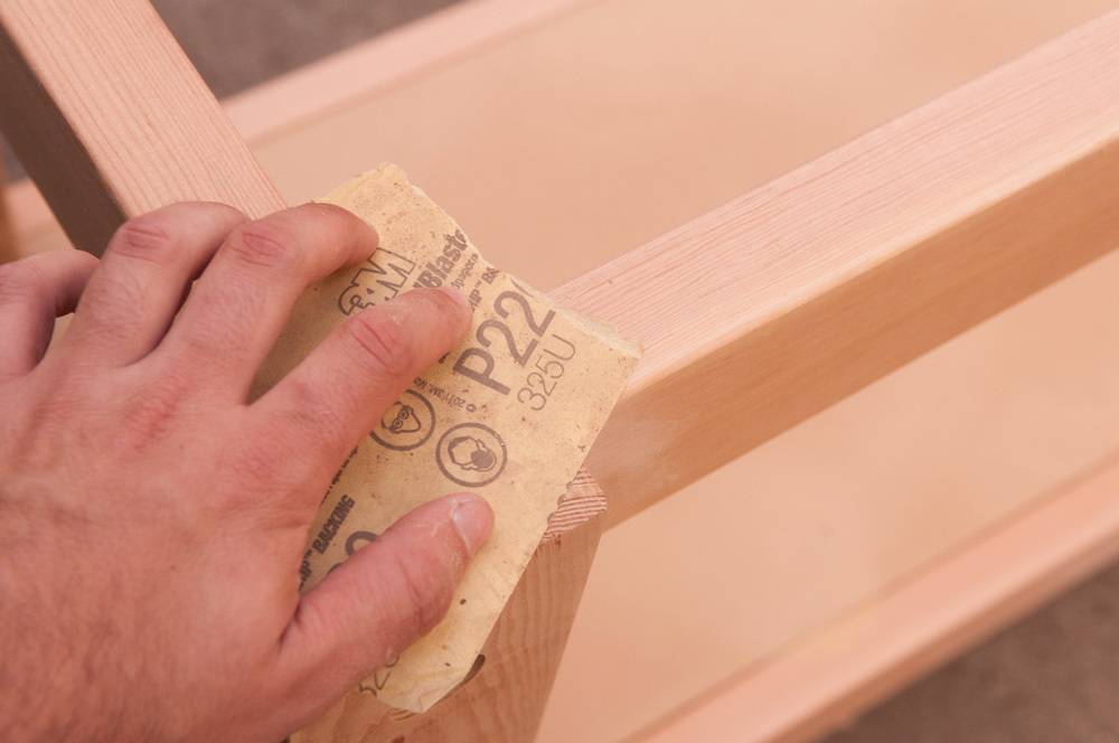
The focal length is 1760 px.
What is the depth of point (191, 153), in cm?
46.4
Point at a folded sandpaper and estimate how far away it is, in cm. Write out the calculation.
Location: (454, 420)
Edges: (436, 205), (459, 679)
Apparent span = sqrt((459 - 436)^2 + (679 - 205)^2) = 475 px
Real span ≈ 11.5 cm
Depth = focal length * real span / apparent span = 1760 * 11.5 / 475 = 42.6 cm
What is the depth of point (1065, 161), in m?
0.457
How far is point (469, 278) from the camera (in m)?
0.435
